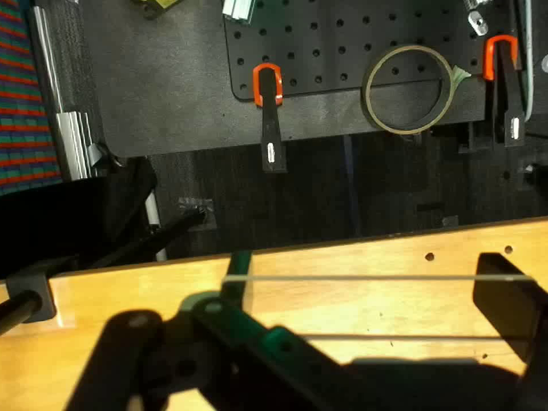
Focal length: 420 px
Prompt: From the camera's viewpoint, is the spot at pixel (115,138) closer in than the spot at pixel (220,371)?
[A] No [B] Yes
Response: A

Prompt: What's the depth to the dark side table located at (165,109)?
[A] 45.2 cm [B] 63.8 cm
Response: A

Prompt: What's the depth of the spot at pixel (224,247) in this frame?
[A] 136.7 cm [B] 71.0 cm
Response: A

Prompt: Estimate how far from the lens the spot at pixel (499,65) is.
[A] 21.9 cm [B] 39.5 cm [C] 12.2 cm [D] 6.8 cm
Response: B

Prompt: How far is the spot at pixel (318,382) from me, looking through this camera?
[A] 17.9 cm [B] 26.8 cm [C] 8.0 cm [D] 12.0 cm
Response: C

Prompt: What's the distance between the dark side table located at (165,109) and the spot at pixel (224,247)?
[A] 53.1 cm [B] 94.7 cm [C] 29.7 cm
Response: B

